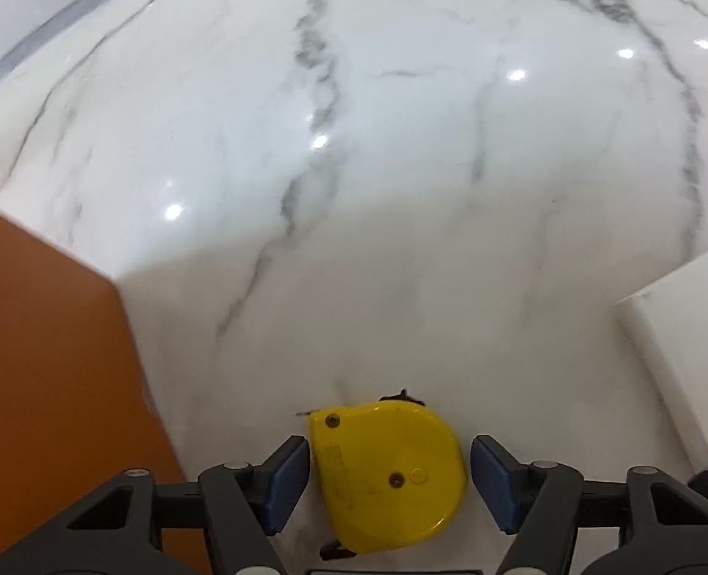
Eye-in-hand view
Question: Report the depth value at the spot at (519,57). [cm]
Answer: 21.3 centimetres or so.

Question: Estimate how far from the lens the spot at (128,1) is. [cm]
Answer: Depth: 29.4 centimetres.

Question: Depth of the spot at (120,291) from the viewer? [cm]
Answer: Roughly 20.1 centimetres.

Question: How far is the spot at (518,188) from me, looking through this camera? [cm]
Answer: The spot at (518,188) sits about 18.8 centimetres away.

Question: What's the range from the camera to the spot at (12,458)? [cm]
Answer: It's 8.7 centimetres away.

Question: Please report the distance between the lens and the spot at (701,383). [cm]
Answer: Roughly 11.9 centimetres.

Question: Depth reading at the spot at (220,257)? [cm]
Answer: Approximately 19.8 centimetres.

Question: How far would I have to move to get from the spot at (12,458) to the spot at (120,291) in a straight line? [cm]
Answer: The distance is about 12.3 centimetres.

